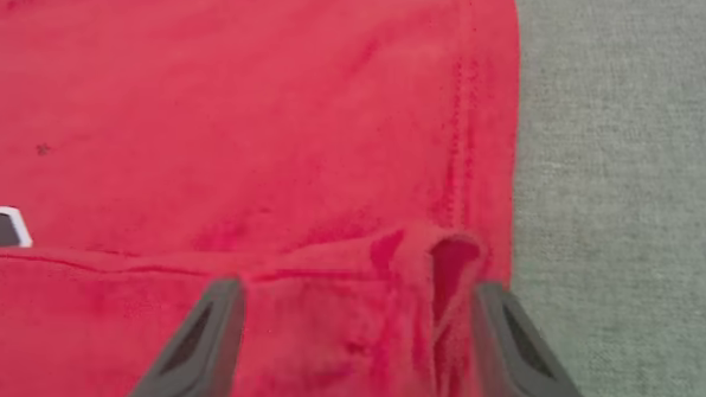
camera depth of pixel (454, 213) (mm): 160
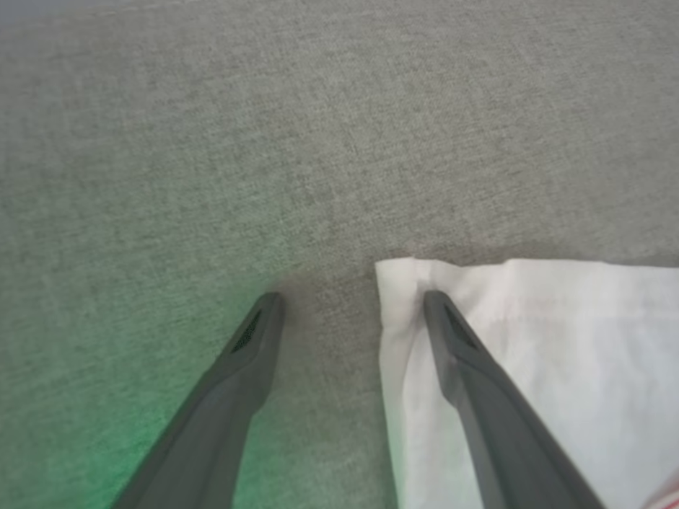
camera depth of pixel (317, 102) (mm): 111
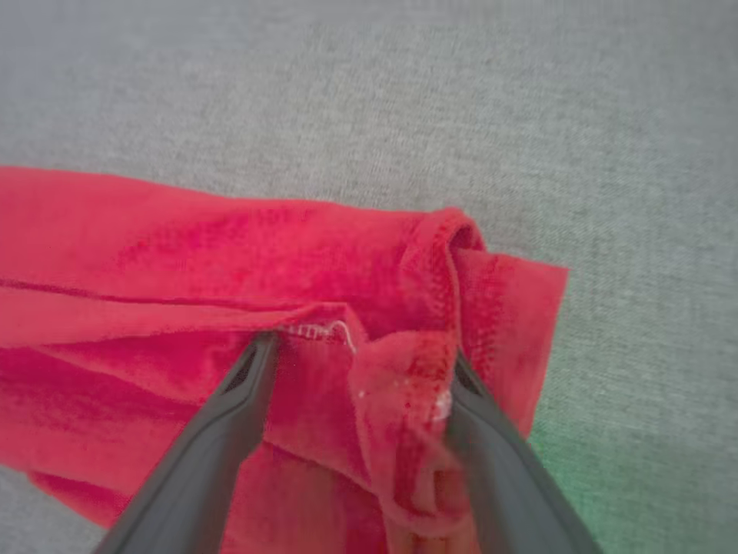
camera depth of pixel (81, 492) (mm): 109
